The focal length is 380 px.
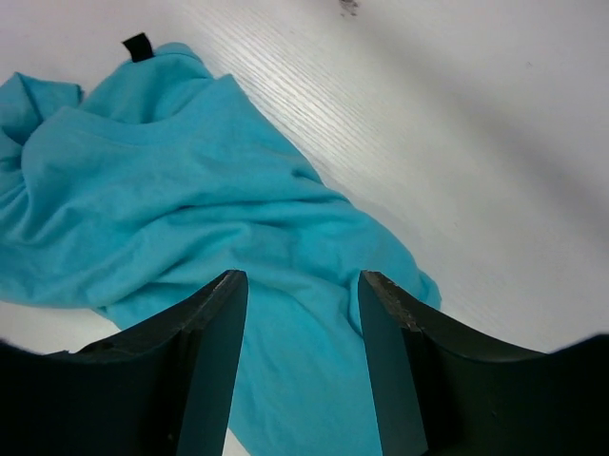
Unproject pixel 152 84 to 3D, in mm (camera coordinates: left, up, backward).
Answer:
(109, 105, -274)

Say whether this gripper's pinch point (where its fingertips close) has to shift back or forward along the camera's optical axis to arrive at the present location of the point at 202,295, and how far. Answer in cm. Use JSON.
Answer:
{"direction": "back", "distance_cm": 3.9}

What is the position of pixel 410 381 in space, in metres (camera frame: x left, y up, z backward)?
(-0.023, -0.033, -0.079)

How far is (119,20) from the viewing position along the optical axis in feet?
0.942

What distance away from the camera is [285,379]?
0.873 ft

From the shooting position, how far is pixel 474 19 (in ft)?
0.899

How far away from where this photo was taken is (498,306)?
270 mm

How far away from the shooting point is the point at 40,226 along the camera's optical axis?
0.254 meters

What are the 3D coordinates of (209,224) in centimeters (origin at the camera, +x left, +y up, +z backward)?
(6.3, 0.1, -26.0)

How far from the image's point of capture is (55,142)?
0.831 feet

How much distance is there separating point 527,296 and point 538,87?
15.3 cm

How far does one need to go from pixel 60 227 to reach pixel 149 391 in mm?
244

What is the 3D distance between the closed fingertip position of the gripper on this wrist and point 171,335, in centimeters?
7.4

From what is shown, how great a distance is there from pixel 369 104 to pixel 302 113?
50mm

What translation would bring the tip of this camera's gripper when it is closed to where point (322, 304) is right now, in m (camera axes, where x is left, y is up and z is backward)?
(-0.015, -0.034, -0.113)

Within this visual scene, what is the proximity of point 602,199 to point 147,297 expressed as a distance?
1.102 ft

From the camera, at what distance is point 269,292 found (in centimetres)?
27.1

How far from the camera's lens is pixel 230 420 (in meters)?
0.272

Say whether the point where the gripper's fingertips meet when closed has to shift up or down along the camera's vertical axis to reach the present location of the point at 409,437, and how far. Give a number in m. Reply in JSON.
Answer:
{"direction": "down", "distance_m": 0.025}

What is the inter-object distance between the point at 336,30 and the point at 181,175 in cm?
15.7

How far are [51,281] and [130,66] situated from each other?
164mm

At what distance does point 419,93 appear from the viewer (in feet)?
0.903
